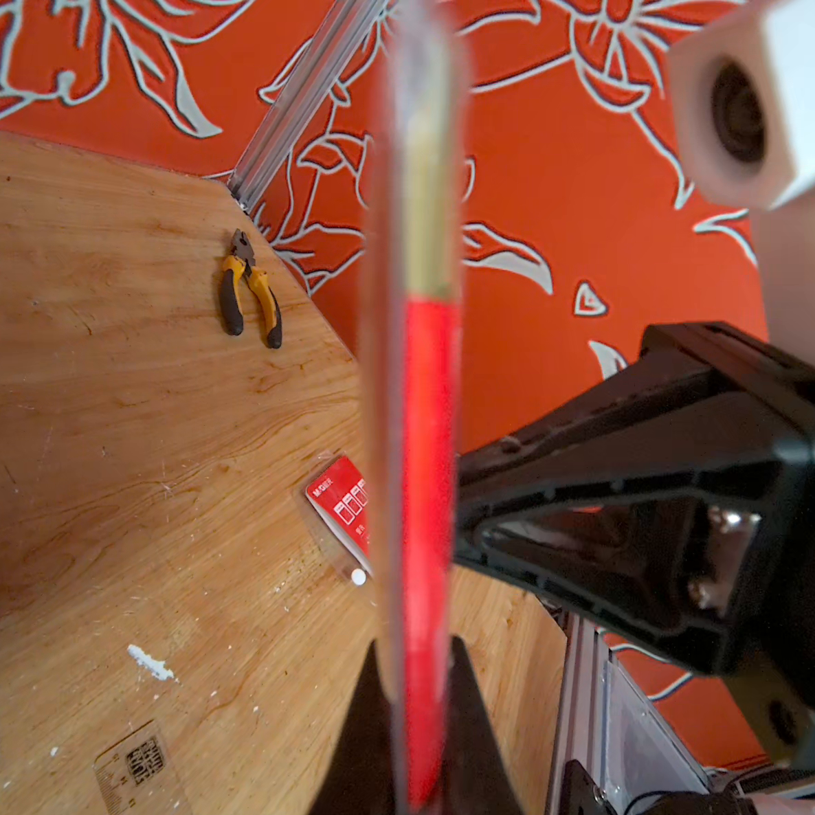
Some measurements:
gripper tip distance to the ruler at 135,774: 217 mm
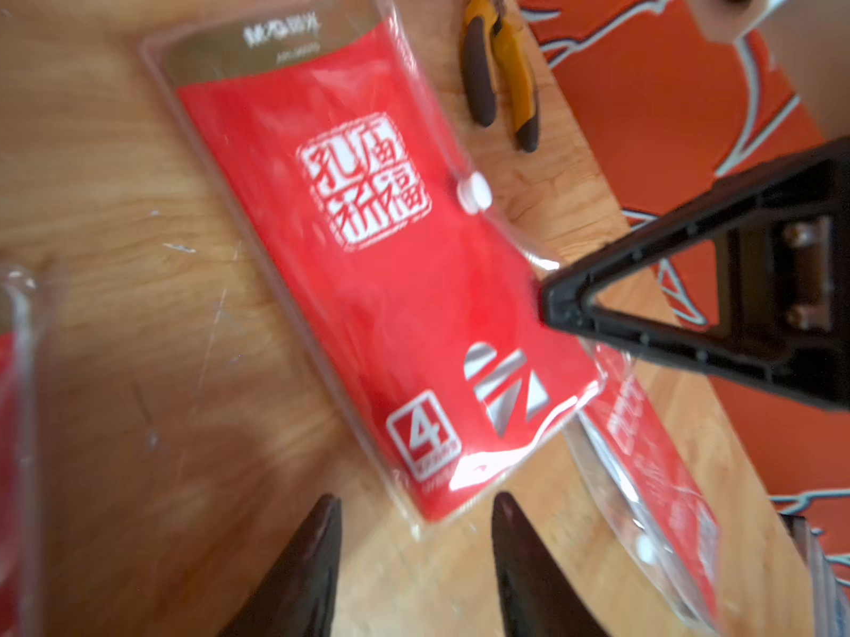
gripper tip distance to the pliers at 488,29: 288 mm
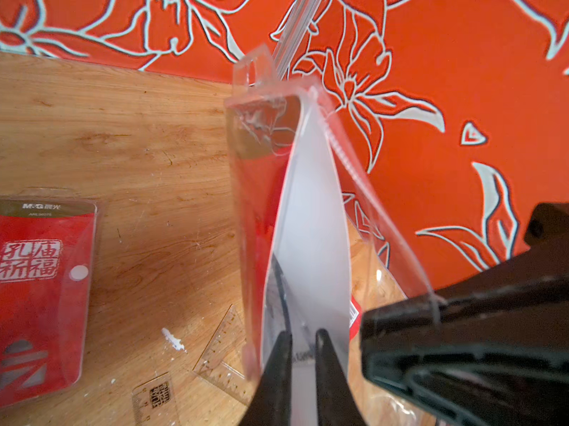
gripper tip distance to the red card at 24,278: 253 mm
